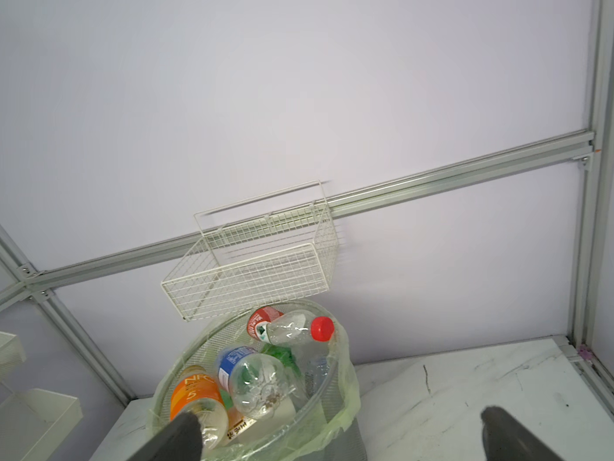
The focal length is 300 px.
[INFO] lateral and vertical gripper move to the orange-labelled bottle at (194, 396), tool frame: left 16.5 centimeters / down 20.8 centimeters
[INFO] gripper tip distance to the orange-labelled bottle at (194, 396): 32.1 centimeters
